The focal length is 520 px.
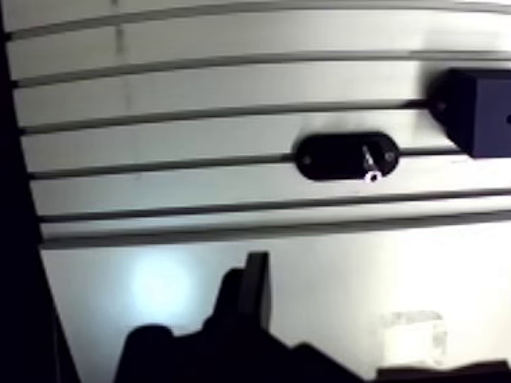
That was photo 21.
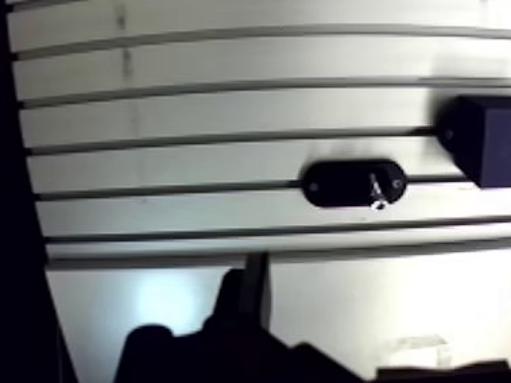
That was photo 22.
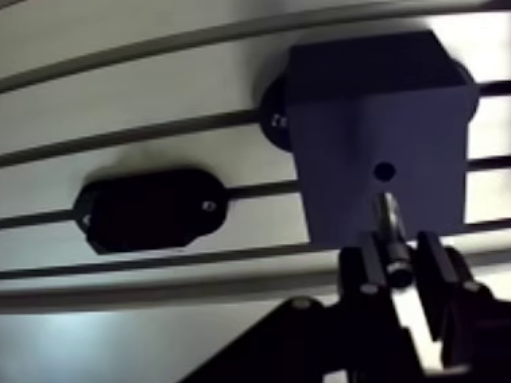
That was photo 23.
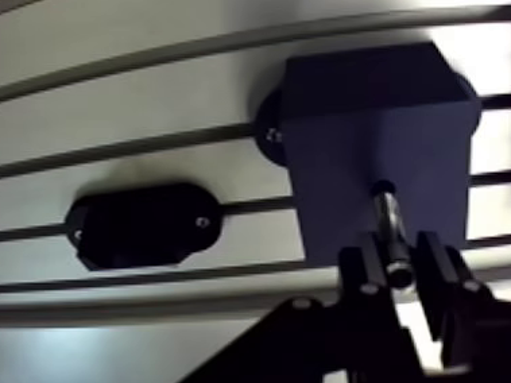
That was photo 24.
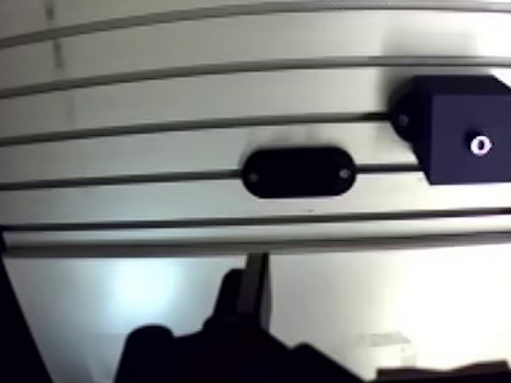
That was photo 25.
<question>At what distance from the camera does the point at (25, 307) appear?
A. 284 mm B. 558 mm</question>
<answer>B.</answer>
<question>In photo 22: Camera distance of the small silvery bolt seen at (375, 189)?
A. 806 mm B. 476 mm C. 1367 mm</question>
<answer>B.</answer>
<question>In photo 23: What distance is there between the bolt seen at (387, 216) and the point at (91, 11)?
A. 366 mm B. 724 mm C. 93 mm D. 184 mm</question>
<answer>D.</answer>
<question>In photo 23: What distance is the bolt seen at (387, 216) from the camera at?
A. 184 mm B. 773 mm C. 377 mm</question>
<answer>A.</answer>
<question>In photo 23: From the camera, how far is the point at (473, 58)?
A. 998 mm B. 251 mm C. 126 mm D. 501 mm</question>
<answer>B.</answer>
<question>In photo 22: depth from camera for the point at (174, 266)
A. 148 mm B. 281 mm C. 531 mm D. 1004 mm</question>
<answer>C.</answer>
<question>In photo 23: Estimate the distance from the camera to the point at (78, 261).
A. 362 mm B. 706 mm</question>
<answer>A.</answer>
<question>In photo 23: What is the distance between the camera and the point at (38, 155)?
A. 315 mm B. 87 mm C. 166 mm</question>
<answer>A.</answer>
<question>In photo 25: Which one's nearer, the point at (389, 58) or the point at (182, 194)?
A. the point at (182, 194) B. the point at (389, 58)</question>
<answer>B.</answer>
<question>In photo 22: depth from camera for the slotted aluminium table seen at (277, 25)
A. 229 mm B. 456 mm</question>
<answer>B.</answer>
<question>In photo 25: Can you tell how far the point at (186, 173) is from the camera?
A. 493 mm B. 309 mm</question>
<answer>A.</answer>
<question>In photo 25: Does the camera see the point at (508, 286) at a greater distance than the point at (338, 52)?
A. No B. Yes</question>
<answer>B.</answer>
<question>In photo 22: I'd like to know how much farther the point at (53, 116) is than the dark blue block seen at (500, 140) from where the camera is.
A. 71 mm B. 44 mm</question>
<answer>A.</answer>
